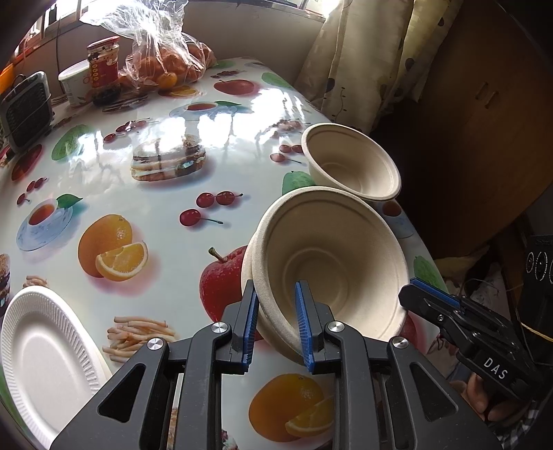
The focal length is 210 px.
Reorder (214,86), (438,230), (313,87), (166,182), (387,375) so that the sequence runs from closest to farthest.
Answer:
1. (387,375)
2. (166,182)
3. (214,86)
4. (313,87)
5. (438,230)

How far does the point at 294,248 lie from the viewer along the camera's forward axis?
6.64 inches

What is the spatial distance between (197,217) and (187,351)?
0.145 metres

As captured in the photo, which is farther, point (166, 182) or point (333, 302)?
point (166, 182)

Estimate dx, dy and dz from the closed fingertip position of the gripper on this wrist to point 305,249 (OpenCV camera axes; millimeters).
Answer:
(26, -21, 45)

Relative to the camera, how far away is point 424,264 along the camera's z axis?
24.0 cm

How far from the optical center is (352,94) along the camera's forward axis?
437mm

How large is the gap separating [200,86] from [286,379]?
1.578ft

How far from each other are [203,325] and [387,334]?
140mm

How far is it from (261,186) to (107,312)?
20.1 cm

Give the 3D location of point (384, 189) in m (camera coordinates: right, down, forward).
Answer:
(0.134, -0.053, 0.233)

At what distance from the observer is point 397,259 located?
0.157 m

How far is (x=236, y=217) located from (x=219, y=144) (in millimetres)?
115

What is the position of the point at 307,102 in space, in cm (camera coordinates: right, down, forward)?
(6.5, -26.1, 36.8)

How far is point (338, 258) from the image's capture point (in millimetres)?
184

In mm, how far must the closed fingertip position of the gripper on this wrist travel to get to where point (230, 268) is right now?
62

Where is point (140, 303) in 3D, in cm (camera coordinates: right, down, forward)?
(-10.9, 5.8, 14.1)

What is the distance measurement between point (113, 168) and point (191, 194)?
11.5 cm

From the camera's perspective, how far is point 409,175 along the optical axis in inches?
30.42

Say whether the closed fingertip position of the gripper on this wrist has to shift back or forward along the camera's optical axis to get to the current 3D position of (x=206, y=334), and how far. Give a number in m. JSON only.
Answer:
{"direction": "back", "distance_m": 0.057}

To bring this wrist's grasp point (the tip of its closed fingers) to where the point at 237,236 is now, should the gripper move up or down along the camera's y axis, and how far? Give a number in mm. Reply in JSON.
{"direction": "up", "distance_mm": 31}

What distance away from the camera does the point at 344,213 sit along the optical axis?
0.561 feet

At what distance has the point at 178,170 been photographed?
215 mm

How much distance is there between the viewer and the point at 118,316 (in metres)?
0.128

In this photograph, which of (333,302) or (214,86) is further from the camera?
(214,86)

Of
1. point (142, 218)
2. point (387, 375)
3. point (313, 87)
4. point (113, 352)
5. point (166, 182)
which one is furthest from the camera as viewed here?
point (313, 87)

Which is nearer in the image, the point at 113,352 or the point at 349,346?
the point at 349,346
